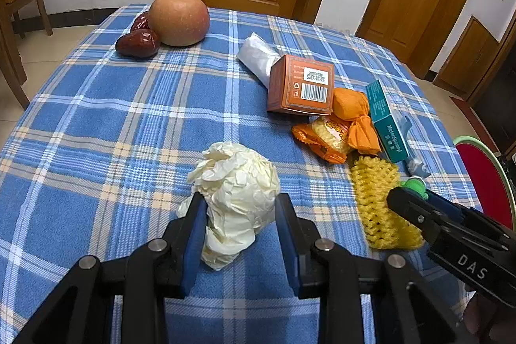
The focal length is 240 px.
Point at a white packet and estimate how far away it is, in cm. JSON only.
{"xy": [255, 53], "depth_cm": 24.3}
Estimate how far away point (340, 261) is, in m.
0.07
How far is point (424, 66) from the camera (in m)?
1.75
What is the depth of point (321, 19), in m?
1.47
